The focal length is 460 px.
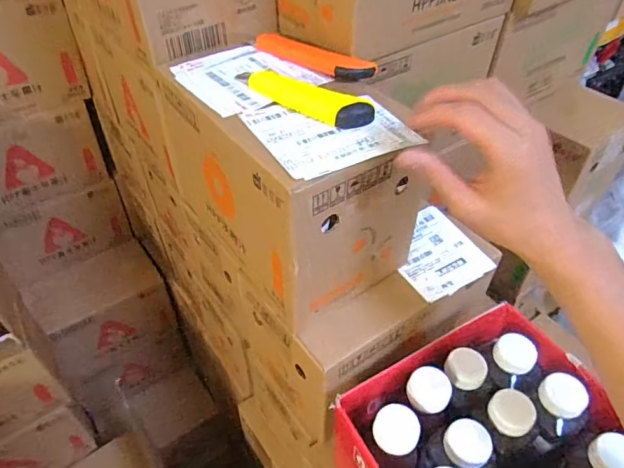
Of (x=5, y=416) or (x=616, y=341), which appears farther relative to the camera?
(x=5, y=416)

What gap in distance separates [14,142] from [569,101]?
0.961 m

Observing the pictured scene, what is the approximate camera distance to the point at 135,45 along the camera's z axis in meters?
0.511

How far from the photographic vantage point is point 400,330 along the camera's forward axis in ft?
1.642

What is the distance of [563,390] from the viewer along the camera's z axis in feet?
1.474

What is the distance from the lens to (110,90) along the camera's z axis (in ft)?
2.398

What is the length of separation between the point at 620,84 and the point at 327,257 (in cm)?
165.9

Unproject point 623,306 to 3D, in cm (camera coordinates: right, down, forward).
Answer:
(20.5, 4.8, 31.0)

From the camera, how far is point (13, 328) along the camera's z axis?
678mm

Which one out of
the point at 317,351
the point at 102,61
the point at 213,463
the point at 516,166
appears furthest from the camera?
the point at 213,463

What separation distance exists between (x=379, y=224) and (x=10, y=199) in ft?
2.508

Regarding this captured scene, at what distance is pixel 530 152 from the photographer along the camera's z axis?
30.2 centimetres

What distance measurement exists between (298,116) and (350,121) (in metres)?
0.051

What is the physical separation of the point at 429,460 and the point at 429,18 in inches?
18.44

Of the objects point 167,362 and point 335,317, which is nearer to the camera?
point 335,317

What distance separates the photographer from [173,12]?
1.585 feet

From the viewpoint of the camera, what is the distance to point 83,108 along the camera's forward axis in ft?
2.767

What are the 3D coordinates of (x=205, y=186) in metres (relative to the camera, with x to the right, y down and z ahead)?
(-0.122, -0.054, 0.524)

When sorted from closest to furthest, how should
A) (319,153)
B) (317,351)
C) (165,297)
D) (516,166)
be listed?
(516,166) < (319,153) < (317,351) < (165,297)

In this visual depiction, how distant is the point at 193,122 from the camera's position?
1.528 ft

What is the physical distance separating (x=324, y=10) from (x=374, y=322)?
13.27 inches

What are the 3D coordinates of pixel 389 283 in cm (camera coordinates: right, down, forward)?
(8.8, 5.6, 52.7)

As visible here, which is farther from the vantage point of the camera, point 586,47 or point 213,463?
point 213,463
